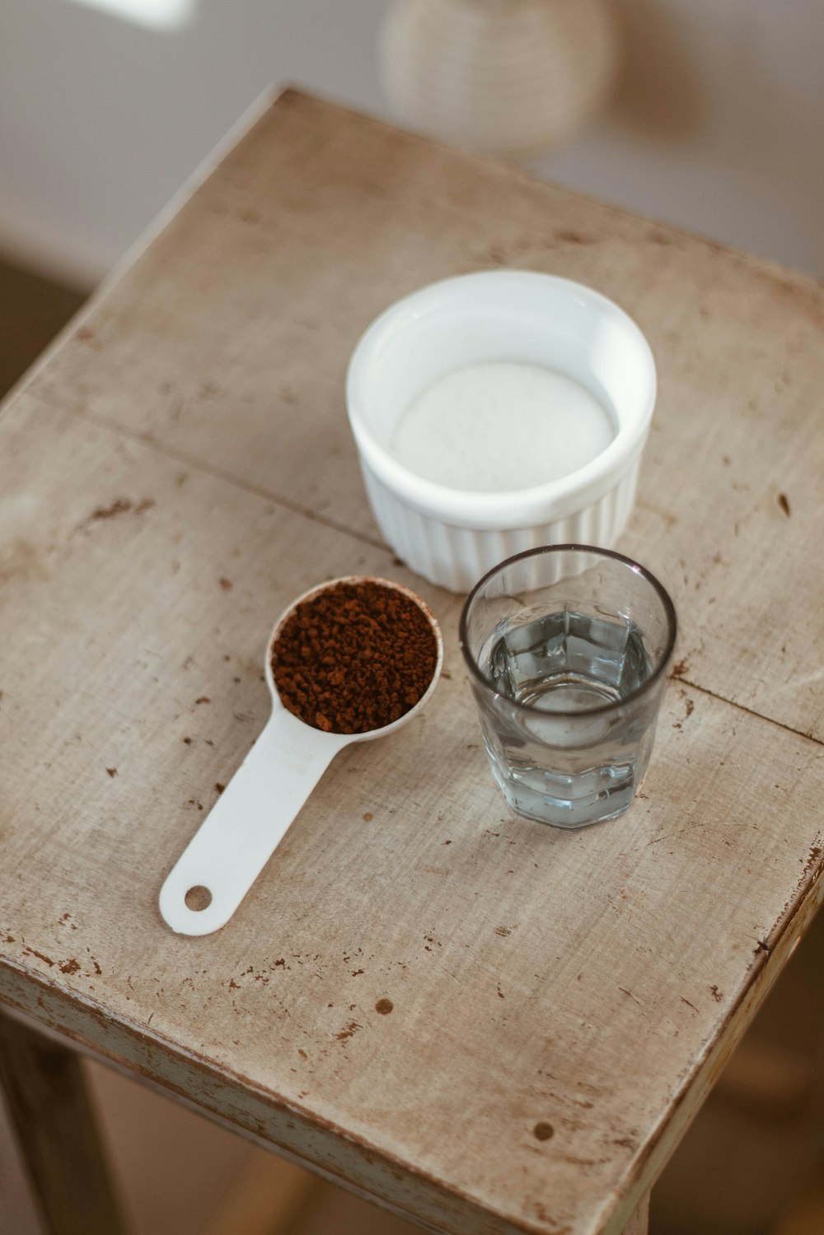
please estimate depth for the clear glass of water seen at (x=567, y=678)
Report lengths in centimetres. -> About 51.8 centimetres
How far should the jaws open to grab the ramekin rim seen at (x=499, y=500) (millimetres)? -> About 82 millimetres
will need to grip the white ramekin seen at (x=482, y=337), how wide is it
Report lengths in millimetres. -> About 91 millimetres
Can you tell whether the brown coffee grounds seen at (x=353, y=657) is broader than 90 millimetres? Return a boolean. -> False
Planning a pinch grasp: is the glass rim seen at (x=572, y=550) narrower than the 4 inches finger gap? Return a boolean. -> True
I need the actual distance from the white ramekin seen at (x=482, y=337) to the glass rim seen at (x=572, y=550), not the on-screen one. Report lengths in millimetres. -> About 96 millimetres
